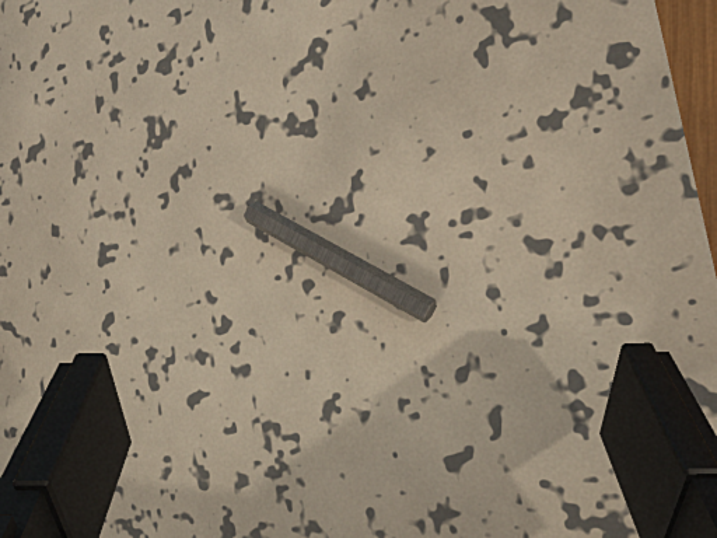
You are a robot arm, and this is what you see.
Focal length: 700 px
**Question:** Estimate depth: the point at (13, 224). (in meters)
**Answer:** Roughly 0.217 meters from the viewpoint.

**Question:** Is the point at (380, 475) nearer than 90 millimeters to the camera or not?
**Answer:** No.

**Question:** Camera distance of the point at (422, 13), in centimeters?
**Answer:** About 16.2 centimeters.

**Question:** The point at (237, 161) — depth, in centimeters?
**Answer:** The depth is 18.3 centimeters.

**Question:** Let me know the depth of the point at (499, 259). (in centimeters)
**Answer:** The depth is 15.4 centimeters.

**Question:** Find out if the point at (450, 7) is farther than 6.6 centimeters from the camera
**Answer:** Yes.

